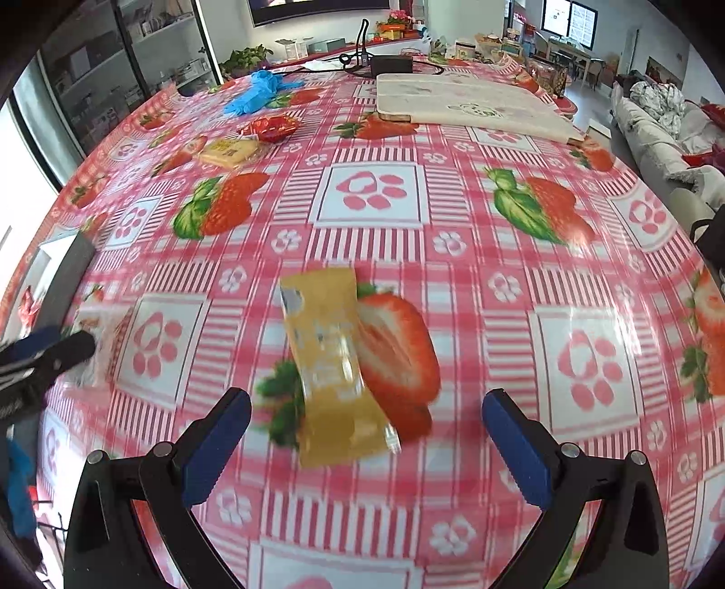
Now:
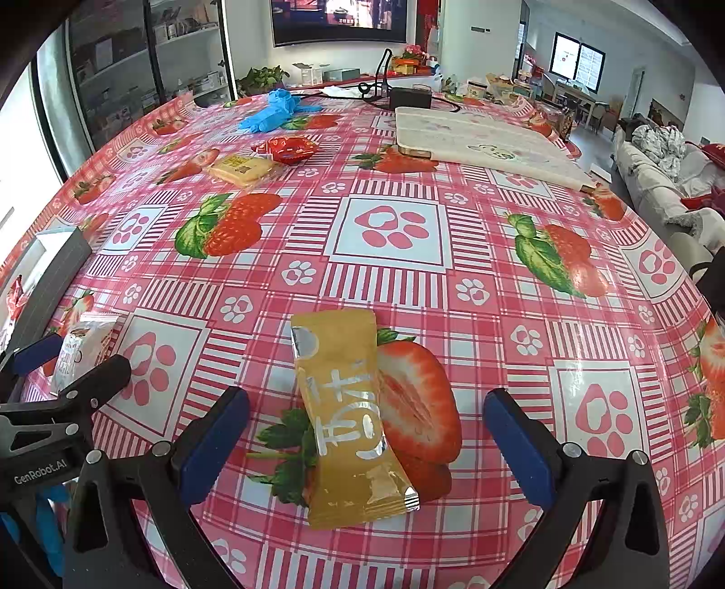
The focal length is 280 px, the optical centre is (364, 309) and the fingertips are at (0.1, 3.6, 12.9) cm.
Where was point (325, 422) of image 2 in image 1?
[310, 369]
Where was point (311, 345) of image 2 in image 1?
[298, 303]
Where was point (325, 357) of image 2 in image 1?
[310, 313]
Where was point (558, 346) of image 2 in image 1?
[538, 292]
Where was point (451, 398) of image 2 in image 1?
[428, 342]
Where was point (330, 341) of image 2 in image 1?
[315, 298]
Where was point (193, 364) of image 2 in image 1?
[197, 334]
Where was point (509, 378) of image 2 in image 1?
[487, 323]
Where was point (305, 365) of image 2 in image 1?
[293, 322]
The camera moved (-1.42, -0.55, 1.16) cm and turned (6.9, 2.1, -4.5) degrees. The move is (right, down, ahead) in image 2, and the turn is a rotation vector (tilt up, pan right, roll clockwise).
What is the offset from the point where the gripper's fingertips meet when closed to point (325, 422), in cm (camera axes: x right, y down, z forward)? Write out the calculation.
In image 1: (310, 369)
Lens distortion: small
Without the rotation = (310, 369) rotated by (-6.9, -2.1, 4.5) degrees = (291, 401)
Shift in x = 291 - 325 = -34 px
Pixels from centre = 291 - 364 = -73 px
Depth = (focal length * move right - pixels from centre * move ahead) / shift = (280 * (-1.42) - (-73) * 1.16) / (-34) = (-397.6 - (-84.68)) / (-34) = -312.92 / (-34) = 9.2 cm
Right of the camera: about -1.4 cm
Down from the camera: about 3.9 cm
From the fingertips = (right, down, depth) - fingertips = (-1.4, 3.9, 9.2) - (0.1, 3.6, 12.9) = (-1.5, 0.3, -3.7) cm
Would closing now pinch that exact spot? maybe
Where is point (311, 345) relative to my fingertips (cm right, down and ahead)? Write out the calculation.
In image 1: (298, 303)
Lens distortion: small
Without the rotation = (298, 303) rotated by (-6.9, -2.1, 4.5) degrees = (286, 331)
Shift in x = 286 - 311 = -25 px
Pixels from centre = 286 - 364 = -78 px
Depth = (focal length * move right - pixels from centre * move ahead) / shift = (280 * (-1.42) - (-78) * 1.16) / (-25) = (-397.6 - (-90.48)) / (-25) = -307.12 / (-25) = 12.3 cm
Right of the camera = (x - centre x) * depth / focal length = (311 - 364) * 12.3 / 280 = -2.3 cm
Down from the camera = (y - centre y) * depth / focal length = (345 - 309) * 12.3 / 280 = 1.6 cm
From the fingertips = (right, down, depth) - fingertips = (-2.3, 1.6, 12.3) - (0.1, 3.6, 12.9) = (-2.4, -2.0, -0.6) cm
Would closing now pinch that exact spot? no
